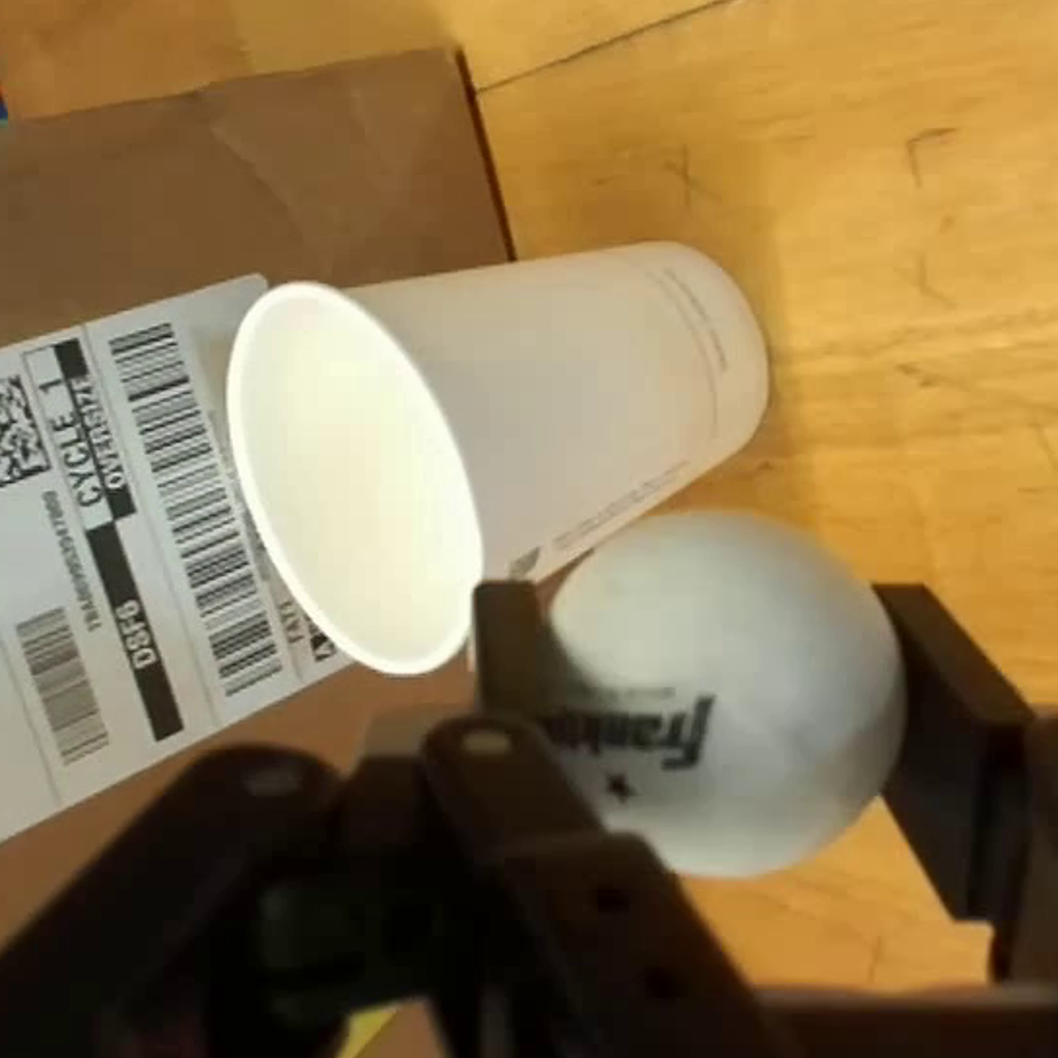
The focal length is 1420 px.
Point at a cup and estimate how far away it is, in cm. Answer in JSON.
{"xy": [472, 408], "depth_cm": 27.6}
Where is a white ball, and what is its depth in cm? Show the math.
Pixel: (723, 725)
Endpoints: (607, 544), (841, 832)
Span in the image = sqrt((841 - 607)^2 + (832 - 544)^2) = 371 px
Real span: about 3.8 cm
Depth = focal length * real span / span in the image = 1420 * 3.8 / 371 = 14.5 cm
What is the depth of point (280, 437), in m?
0.33
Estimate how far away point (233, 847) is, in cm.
10.8
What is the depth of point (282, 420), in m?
0.33
